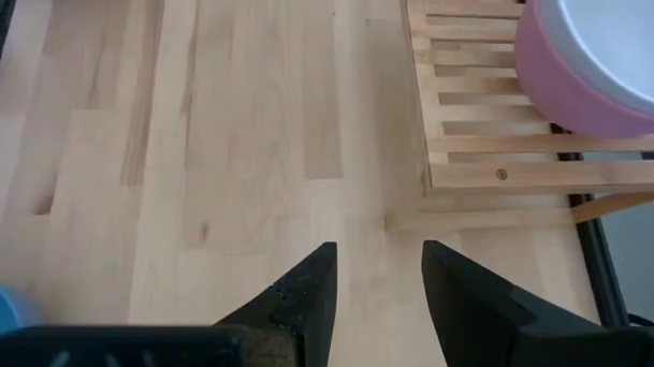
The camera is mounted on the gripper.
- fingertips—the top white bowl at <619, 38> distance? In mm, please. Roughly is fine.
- 287 millimetres
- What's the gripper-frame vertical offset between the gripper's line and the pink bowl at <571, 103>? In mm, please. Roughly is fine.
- 33 millimetres up
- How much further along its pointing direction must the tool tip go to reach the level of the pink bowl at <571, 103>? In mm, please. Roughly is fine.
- 138 millimetres
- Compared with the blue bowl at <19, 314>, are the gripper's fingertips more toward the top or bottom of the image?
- Top
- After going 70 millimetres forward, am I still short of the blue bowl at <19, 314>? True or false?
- True
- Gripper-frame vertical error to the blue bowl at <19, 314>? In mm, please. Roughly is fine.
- 143 millimetres down
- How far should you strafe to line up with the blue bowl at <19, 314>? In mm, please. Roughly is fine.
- 289 millimetres to the left
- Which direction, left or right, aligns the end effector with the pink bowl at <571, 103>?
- Right
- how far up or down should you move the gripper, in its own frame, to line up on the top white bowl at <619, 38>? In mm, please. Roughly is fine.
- 76 millimetres up
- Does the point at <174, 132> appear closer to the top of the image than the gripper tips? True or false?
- True
